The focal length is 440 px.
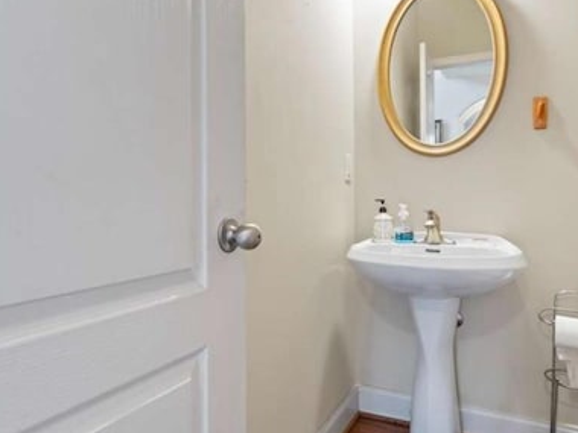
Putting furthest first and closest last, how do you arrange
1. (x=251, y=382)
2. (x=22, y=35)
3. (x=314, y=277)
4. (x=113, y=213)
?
(x=314, y=277) → (x=251, y=382) → (x=113, y=213) → (x=22, y=35)

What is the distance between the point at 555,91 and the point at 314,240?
1028 mm

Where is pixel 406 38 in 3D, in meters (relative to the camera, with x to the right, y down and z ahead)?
(0.48, -0.73, 1.85)

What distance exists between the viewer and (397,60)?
1875mm

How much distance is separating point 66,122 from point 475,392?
1807 millimetres

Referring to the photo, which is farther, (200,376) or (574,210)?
(574,210)

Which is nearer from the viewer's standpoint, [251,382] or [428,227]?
[251,382]

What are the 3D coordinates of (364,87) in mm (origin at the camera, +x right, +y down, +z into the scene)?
(324, -558, 1939)

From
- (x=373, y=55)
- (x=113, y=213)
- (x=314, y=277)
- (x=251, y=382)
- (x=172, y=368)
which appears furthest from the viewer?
(x=373, y=55)

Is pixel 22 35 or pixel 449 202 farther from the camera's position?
pixel 449 202

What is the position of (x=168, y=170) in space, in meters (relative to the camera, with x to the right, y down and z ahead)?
(-0.17, -0.06, 0.63)

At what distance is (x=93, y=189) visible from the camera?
51cm

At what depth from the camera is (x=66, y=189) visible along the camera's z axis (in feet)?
1.59

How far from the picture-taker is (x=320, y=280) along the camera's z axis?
1628 mm

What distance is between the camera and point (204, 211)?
2.28 feet

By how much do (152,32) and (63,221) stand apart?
0.95 ft

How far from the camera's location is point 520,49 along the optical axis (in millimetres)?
1684

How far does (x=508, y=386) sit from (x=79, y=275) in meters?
1.73

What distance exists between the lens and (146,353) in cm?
59

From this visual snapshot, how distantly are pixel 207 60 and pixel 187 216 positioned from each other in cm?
25

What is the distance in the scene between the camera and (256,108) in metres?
1.22

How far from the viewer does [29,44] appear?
17.7 inches

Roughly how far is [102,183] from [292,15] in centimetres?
109
